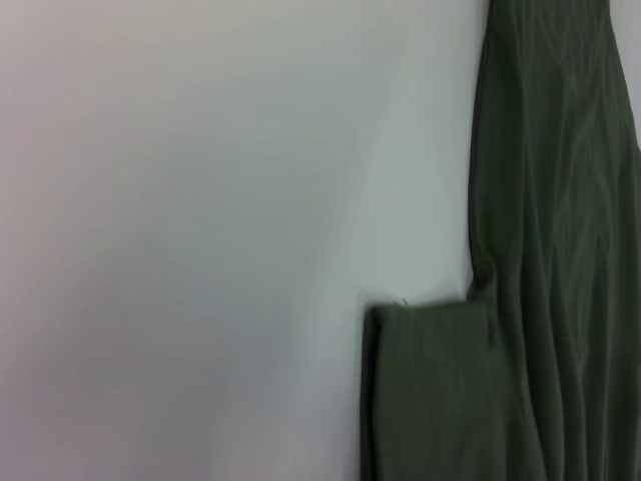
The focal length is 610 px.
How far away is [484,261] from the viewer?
10.51 inches

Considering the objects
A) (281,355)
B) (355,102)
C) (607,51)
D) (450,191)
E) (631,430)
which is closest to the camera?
(281,355)

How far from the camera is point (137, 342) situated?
12.4cm

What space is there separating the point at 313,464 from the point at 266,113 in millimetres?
97

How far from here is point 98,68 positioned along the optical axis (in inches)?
4.74

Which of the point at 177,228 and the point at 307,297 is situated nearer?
the point at 177,228

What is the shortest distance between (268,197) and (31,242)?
0.216 feet

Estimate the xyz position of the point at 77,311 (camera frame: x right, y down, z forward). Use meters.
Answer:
(-0.044, 0.012, 0.113)

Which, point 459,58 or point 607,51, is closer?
point 459,58

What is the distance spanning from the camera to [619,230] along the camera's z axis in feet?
1.815

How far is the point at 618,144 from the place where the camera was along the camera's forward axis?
0.574 metres

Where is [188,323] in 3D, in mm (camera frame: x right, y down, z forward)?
(-28, 17, 136)

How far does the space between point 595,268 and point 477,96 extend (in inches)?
9.60

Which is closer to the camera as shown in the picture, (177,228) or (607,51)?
(177,228)

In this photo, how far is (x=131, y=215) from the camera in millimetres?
124

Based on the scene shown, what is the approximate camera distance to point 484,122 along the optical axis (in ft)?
0.948

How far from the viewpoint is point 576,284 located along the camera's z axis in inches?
16.40

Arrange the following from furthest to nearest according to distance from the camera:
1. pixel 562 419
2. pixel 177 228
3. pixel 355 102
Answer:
pixel 562 419, pixel 355 102, pixel 177 228

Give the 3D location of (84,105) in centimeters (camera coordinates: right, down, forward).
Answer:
(-4.4, -2.6, 11.7)

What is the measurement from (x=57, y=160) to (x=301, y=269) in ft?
0.251

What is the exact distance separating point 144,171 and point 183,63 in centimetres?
2.8

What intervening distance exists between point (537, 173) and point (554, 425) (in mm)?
139

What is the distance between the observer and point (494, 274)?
0.870 ft
